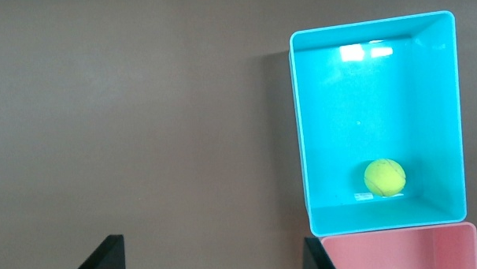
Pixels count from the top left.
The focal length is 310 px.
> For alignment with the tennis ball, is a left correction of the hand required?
no
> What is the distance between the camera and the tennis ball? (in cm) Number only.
51.2
